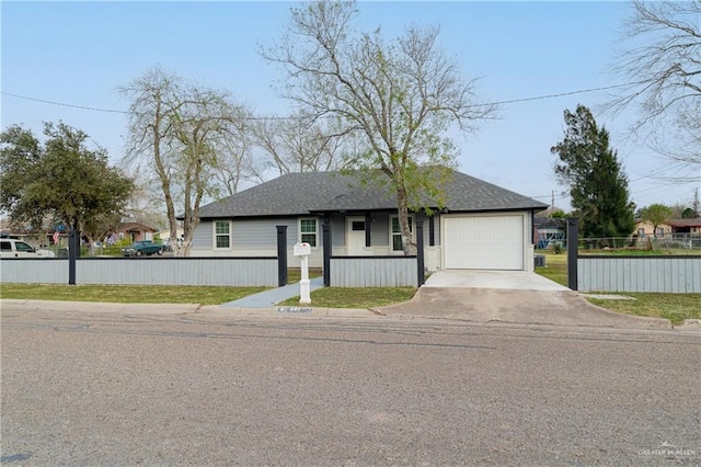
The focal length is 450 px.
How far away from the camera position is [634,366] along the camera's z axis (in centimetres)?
540

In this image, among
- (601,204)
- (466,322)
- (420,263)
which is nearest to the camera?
(466,322)

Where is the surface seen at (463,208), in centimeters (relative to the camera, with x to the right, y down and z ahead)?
(440, -96, 1741)

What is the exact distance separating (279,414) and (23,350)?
4638 millimetres

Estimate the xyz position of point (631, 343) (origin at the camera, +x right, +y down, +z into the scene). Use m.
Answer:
(4.16, 1.63, 6.64)

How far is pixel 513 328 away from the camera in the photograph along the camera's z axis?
7992mm

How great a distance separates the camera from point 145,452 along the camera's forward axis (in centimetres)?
325

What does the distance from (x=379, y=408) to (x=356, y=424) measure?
1.38ft

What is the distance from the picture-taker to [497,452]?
127 inches

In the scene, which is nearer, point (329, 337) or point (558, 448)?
point (558, 448)

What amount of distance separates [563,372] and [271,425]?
11.3 ft

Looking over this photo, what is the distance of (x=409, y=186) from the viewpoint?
1541 cm

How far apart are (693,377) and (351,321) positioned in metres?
5.28

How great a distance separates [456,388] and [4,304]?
38.4 ft

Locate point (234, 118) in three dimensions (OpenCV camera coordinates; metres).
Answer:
(-5.49, -5.44, 21.33)

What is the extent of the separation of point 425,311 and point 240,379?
532 centimetres

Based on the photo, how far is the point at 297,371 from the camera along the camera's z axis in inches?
206

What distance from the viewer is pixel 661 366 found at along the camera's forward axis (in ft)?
17.7

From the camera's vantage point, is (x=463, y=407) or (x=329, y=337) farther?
(x=329, y=337)

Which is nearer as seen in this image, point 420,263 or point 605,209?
point 420,263

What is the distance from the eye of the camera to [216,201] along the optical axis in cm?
2195

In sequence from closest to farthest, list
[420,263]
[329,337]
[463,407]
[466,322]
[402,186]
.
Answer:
[463,407], [329,337], [466,322], [420,263], [402,186]

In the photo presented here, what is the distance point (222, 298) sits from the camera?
37.1 feet
